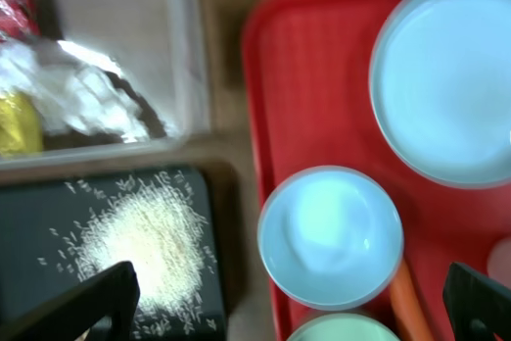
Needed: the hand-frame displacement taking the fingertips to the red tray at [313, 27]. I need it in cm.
Right 2.0 cm; up 5.7 cm; forward 25.4 cm

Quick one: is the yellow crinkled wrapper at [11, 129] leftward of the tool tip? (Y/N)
Y

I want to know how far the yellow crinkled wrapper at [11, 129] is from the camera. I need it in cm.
25.6 cm

